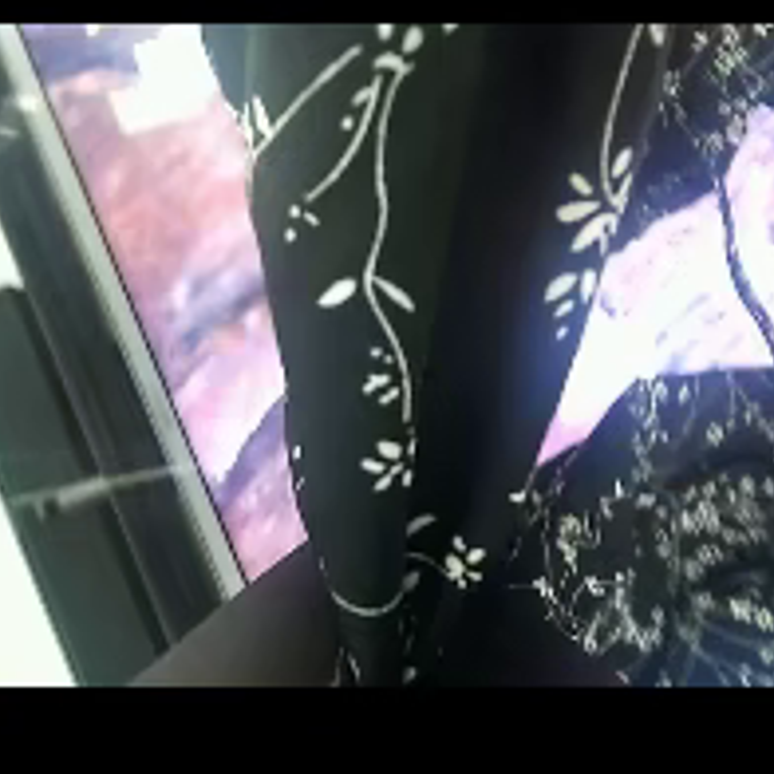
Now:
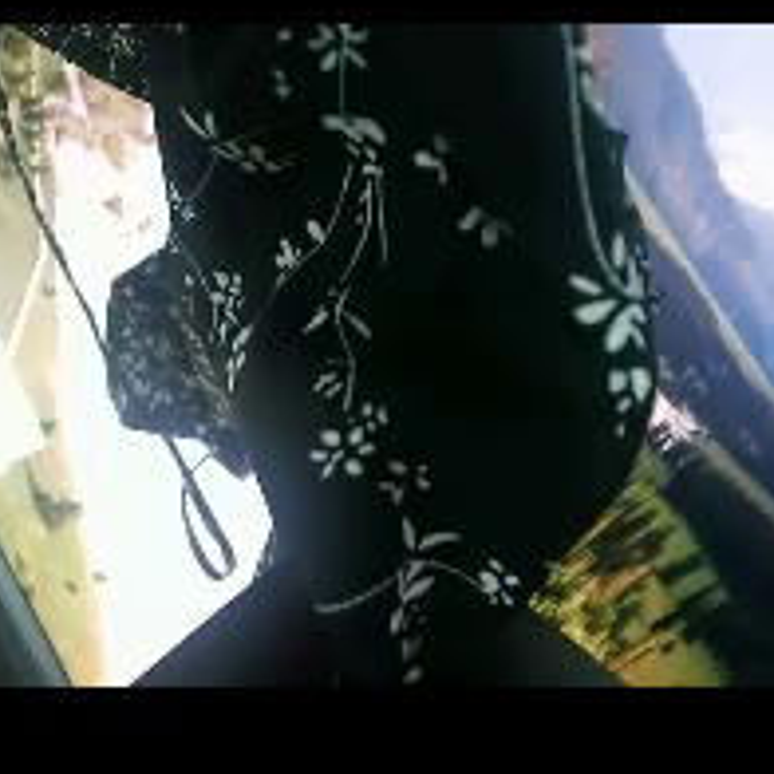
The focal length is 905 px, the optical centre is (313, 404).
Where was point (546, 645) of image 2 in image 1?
on the gripper
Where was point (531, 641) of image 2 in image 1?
on the gripper
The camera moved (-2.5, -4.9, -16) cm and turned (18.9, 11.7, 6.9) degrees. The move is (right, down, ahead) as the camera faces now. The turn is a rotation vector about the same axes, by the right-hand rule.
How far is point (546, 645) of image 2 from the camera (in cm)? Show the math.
Match in image 1: it moves with the camera, so can't triangulate
Estimated depth ≈ 11.2 cm
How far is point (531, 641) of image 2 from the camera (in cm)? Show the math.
Match in image 1: it moves with the camera, so can't triangulate
Estimated depth ≈ 11.3 cm
